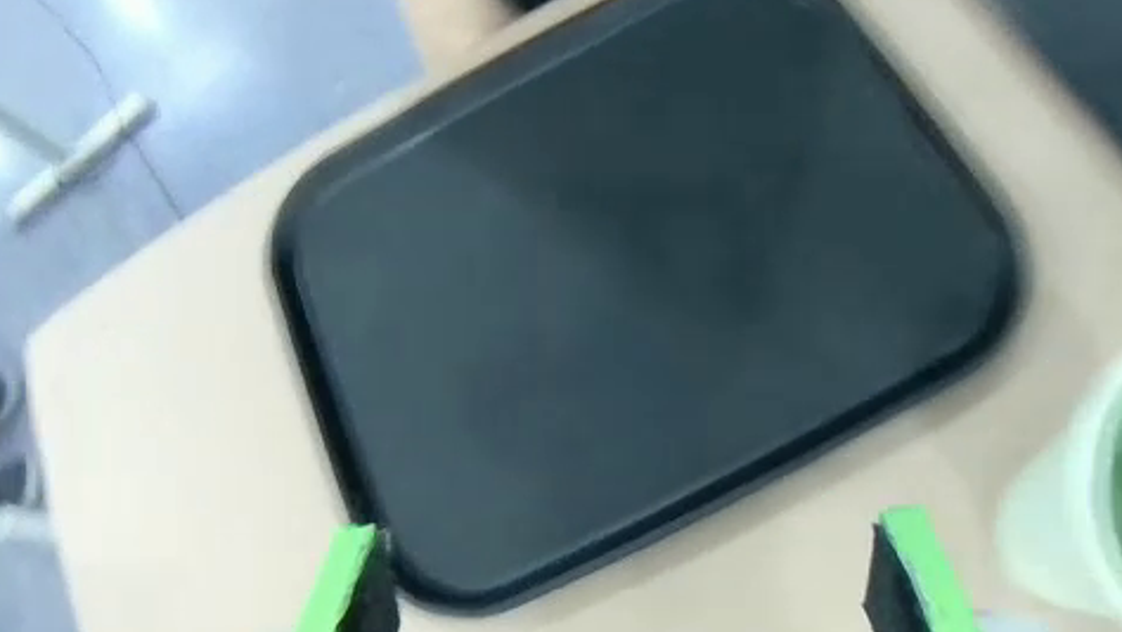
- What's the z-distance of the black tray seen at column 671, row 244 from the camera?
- 41.3 centimeters
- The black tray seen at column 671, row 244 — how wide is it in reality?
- 33.9 centimeters
